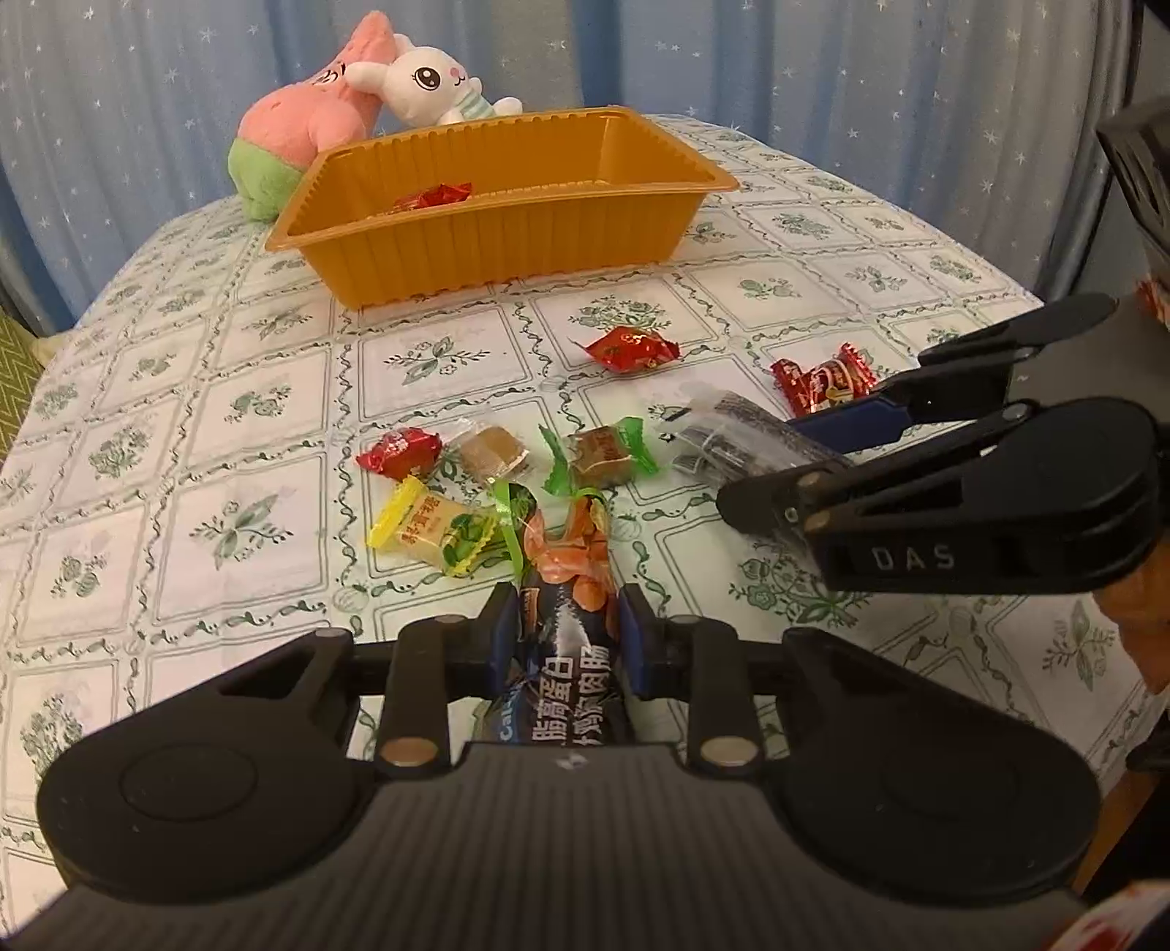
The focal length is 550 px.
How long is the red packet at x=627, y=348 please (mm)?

39 millimeters

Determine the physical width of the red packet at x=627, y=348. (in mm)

21 millimeters

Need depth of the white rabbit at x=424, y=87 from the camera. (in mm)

424 millimeters

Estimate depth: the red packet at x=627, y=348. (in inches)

9.4 inches

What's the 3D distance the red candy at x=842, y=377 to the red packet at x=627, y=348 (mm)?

100 millimeters

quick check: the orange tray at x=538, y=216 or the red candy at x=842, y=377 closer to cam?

the red candy

